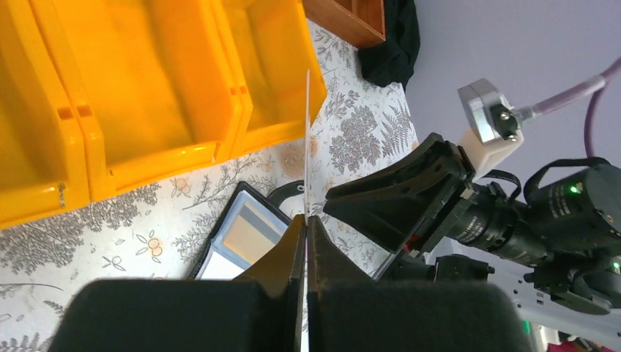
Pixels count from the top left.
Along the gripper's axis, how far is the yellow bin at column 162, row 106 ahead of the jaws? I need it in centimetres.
About 16.5 cm, forward only.

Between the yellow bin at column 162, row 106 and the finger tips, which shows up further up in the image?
The yellow bin at column 162, row 106 is further up in the image.

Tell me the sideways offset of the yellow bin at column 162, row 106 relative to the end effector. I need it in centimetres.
Looks like 14.1 cm left.

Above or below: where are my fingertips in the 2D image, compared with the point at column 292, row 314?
The fingertips appear above the point at column 292, row 314 in the 2D image.

